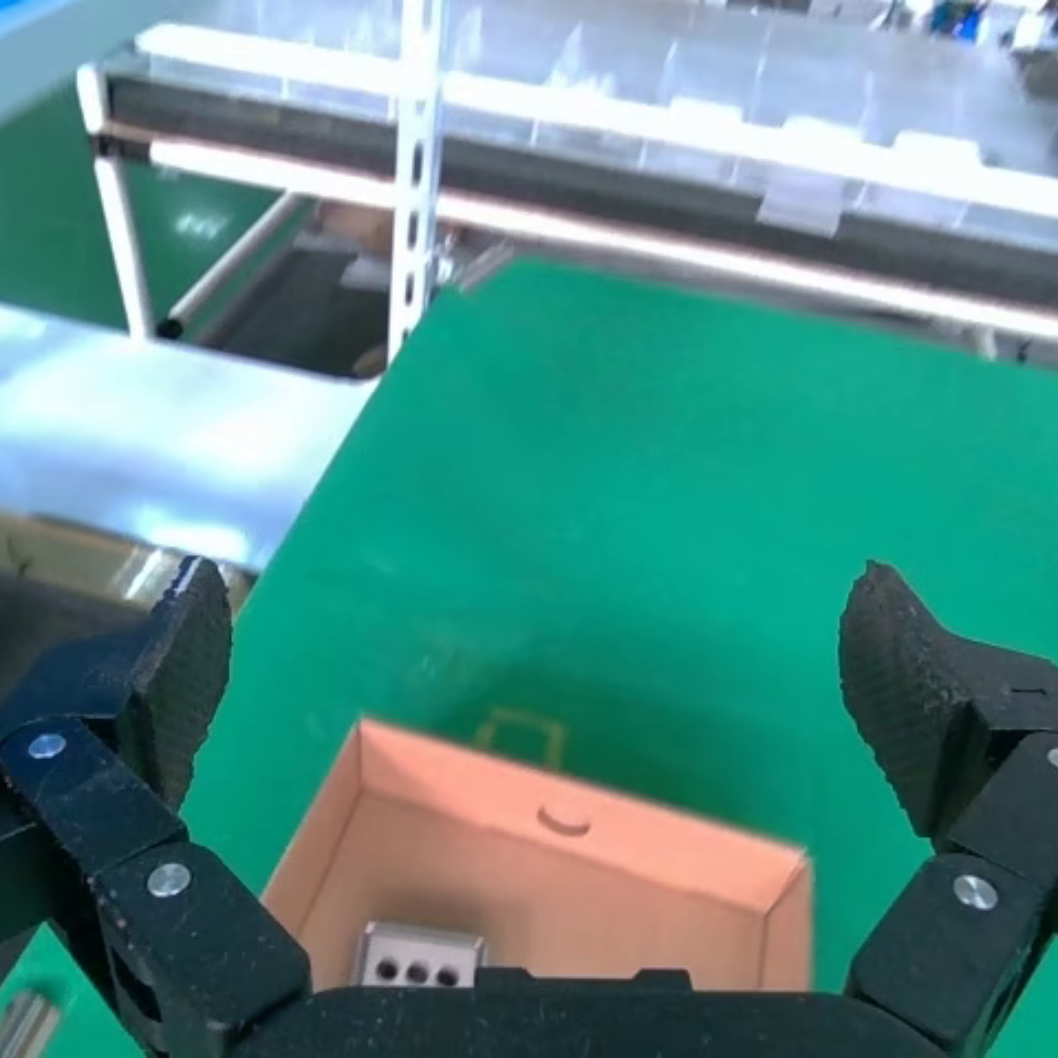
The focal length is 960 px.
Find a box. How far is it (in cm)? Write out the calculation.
Location: (607, 887)
Opposite edges: (283, 855), (803, 855)
Apparent size = 803 − 283 = 520 px
Real size ≈ 19.1 cm
Depth = focal length × real size / apparent size = 960 × 19.1 / 520 = 35.3 cm
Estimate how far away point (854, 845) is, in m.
0.41
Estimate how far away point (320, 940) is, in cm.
36.6
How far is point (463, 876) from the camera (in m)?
0.39
